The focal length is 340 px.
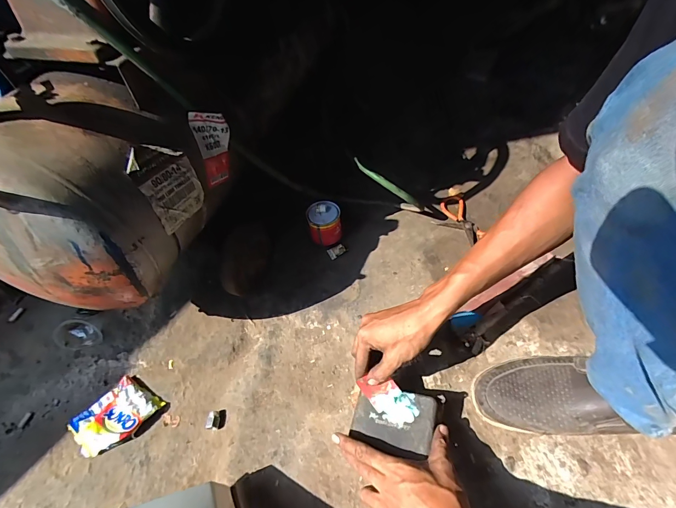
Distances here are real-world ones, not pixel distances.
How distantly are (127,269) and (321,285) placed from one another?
35.2 centimetres

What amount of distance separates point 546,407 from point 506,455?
0.085 meters

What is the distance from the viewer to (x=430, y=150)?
139.3 centimetres

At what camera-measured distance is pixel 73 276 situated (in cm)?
40.6

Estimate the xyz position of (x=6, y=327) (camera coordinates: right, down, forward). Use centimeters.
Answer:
(-64.9, 14.4, 67.0)

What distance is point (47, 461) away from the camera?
0.539 metres

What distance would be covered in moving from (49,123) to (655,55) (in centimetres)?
53.7

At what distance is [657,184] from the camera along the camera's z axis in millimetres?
184

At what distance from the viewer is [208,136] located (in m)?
0.521

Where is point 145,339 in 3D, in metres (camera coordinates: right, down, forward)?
(-0.372, 0.166, 0.663)

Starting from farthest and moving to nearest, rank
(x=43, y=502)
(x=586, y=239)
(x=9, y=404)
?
(x=9, y=404) > (x=43, y=502) > (x=586, y=239)

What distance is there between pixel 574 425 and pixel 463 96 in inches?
49.36

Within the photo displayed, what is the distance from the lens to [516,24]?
1252 mm

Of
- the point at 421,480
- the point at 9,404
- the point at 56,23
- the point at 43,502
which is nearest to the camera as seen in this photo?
the point at 421,480

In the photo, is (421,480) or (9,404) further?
(9,404)

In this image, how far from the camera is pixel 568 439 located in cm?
46.7

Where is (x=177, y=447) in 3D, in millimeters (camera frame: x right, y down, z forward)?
(-253, 306, 541)

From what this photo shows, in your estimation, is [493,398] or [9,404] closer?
[493,398]

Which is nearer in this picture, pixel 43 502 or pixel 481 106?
pixel 43 502

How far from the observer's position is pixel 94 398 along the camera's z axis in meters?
0.610

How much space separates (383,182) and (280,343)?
0.365 meters

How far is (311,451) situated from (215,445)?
156mm

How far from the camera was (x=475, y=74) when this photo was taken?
132.6cm
